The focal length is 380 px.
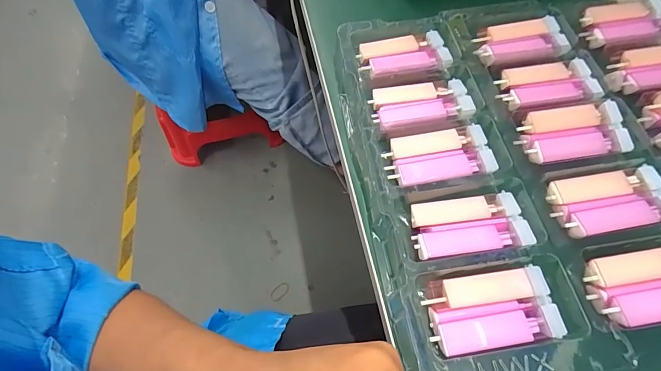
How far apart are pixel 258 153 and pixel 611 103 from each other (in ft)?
3.394

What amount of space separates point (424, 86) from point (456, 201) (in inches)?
4.06

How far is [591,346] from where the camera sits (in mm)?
195

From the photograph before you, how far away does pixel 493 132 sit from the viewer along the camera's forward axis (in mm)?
276

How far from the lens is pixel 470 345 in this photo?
0.207m

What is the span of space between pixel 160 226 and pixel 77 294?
37.87 inches

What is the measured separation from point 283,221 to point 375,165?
35.52 inches

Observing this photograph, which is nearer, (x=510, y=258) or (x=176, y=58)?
(x=510, y=258)

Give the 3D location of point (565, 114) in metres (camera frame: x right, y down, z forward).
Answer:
(0.170, -0.052, 0.277)

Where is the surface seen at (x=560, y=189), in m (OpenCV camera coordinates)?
(0.152, 0.003, 0.253)

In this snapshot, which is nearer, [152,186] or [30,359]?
[30,359]

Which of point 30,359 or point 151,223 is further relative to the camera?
point 151,223

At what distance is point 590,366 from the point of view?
190 mm

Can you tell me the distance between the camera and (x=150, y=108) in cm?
136.4

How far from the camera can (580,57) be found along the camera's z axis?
0.307m

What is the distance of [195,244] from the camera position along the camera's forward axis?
1.122 meters

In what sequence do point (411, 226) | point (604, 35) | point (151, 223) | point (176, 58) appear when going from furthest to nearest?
point (151, 223) → point (176, 58) → point (604, 35) → point (411, 226)

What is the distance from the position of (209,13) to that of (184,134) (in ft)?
1.724

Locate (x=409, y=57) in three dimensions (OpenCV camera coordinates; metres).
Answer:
(0.064, -0.104, 0.310)

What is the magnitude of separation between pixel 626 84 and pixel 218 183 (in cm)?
107.5

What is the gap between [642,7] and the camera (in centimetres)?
33.5

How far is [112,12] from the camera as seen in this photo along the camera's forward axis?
0.712 m

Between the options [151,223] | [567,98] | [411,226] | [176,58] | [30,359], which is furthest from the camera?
[151,223]
